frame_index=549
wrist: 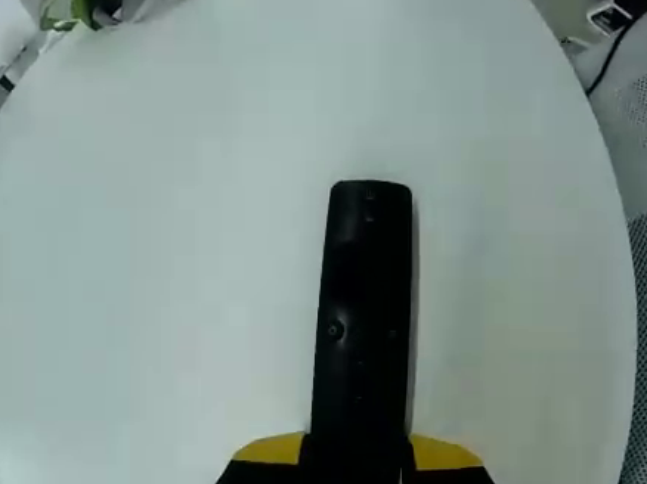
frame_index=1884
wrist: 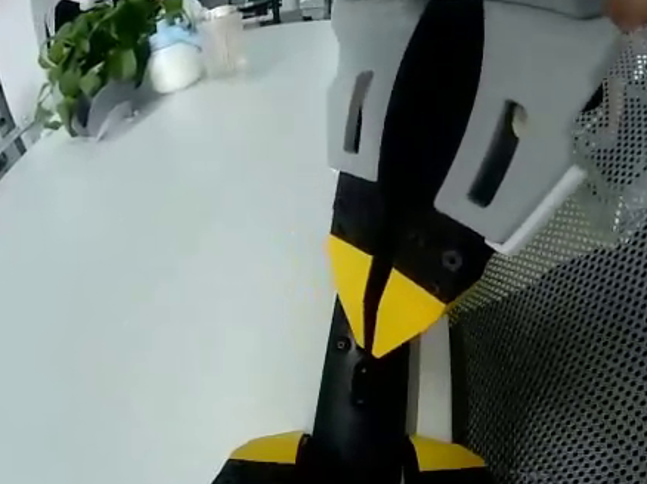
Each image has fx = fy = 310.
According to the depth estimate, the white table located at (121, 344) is 0.17 m from the camera.
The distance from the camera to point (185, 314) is 0.18 m.
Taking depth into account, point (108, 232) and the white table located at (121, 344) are 0.13 m apart.
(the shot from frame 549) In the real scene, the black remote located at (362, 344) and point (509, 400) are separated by 0.08 m, point to point.
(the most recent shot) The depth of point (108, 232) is 0.25 m.
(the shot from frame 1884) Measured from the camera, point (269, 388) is 0.15 m away.
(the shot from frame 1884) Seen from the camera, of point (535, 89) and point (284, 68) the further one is point (284, 68).
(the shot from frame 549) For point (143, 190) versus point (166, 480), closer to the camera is point (166, 480).
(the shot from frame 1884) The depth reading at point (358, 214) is 0.11 m.
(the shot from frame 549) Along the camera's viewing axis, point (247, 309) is 0.14 m out.
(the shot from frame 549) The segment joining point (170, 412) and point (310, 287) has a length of 0.10 m.
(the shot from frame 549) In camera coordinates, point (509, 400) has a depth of 0.11 m.
